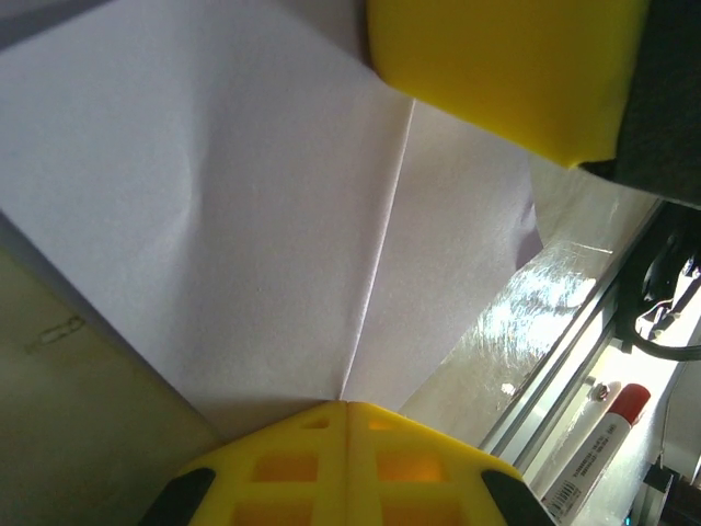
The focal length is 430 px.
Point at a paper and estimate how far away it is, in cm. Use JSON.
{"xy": [205, 161], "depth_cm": 5.8}
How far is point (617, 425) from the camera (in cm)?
25.3
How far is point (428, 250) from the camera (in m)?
0.099
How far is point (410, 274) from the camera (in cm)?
9.7
